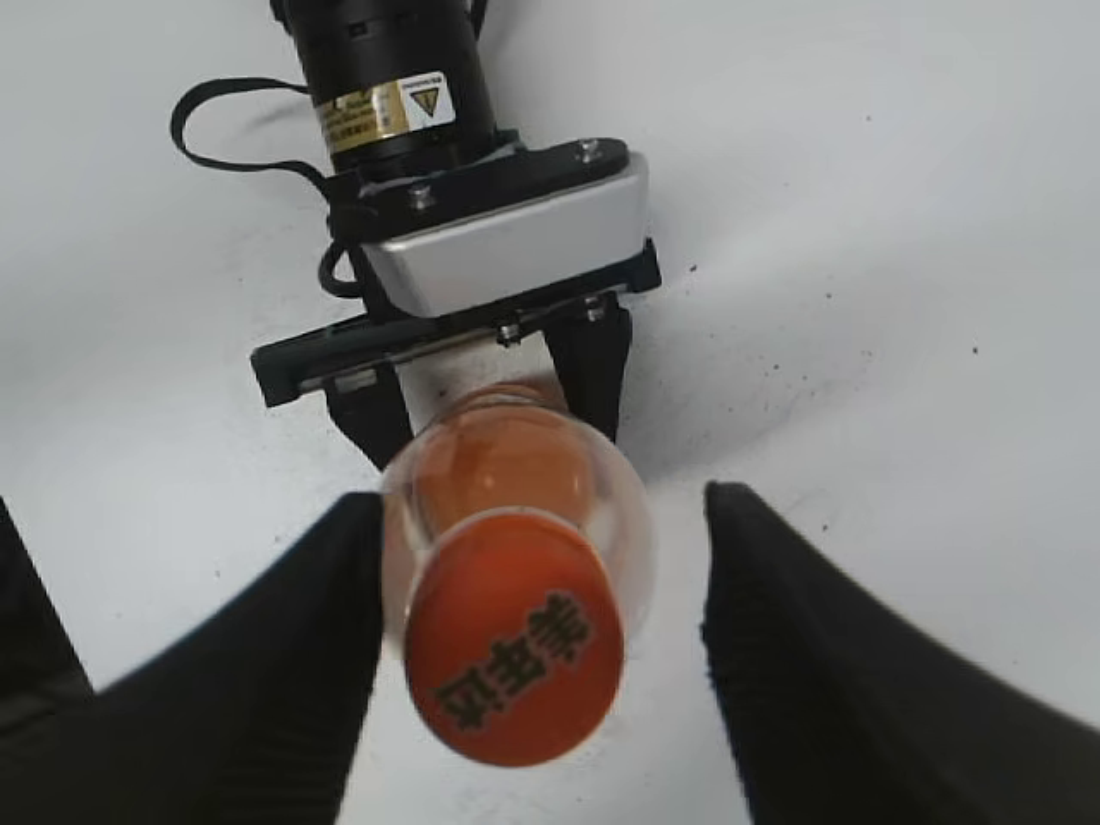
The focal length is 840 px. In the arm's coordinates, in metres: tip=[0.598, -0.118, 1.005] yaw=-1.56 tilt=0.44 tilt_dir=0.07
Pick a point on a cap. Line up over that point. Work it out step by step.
Cap: at (513, 660)
Going straight down, the gripper lands at: (545, 557)
Error right in the image ≈ -0.004 m
Error up in the image ≈ -0.010 m
Image right, in the arm's axes = (cos(yaw), sin(yaw)) = (cos(-1.56), sin(-1.56)) = (0.011, -1.000)
Image up, in the arm's axes = (-sin(yaw), cos(yaw)) = (1.000, 0.011)
Move = error right × image right + error up × image up = -0.004 × (0.011, -1.000) + (-0.010) × (1.000, 0.011) = (-0.010, 0.004) m
Target = tip + move = (0.598, -0.118) + (-0.010, 0.004) = (0.588, -0.114) m
Length of the move = √((-0.010)² + 0.004²) = 0.011 m
Lined up before moving (within 0.02 m)? 0.011 < 0.02, so yes
